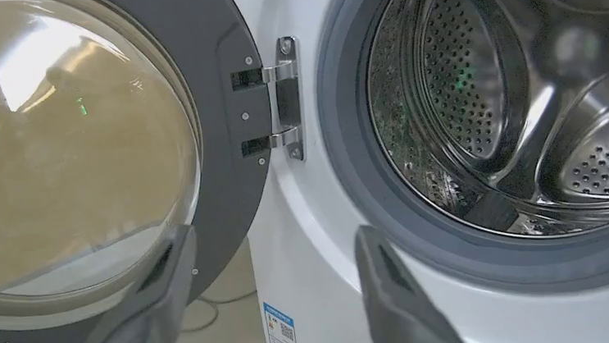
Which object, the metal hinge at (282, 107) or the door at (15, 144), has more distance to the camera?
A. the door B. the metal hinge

B.

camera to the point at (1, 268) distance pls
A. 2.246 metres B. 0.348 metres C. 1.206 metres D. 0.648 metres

B.

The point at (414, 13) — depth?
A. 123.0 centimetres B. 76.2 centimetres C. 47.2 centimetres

B.

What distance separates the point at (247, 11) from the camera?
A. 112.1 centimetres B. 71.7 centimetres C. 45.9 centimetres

C.

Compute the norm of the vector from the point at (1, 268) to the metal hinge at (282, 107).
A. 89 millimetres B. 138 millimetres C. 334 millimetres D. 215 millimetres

C.

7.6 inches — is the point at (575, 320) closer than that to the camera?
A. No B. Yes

A.

